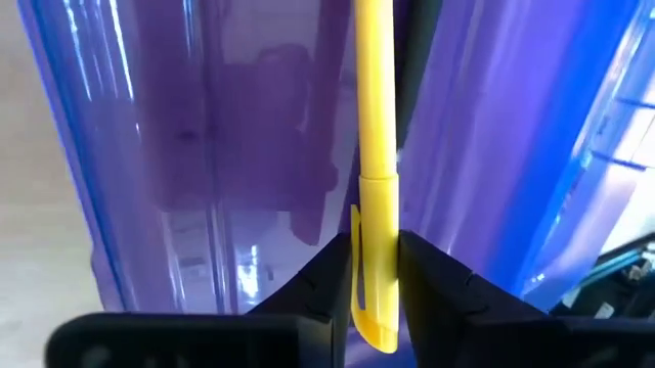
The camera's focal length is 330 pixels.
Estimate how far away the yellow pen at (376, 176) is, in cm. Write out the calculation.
Physical size ~ 1.1 cm
Endpoints: (359, 176), (397, 176)
Size in pixels = 397 - 359 = 38 px
Depth = focal length * physical size / size in pixels = 330 * 1.1 / 38 = 9.6 cm
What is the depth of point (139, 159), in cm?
8.7
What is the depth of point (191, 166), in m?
0.095
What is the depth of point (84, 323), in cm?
3.5
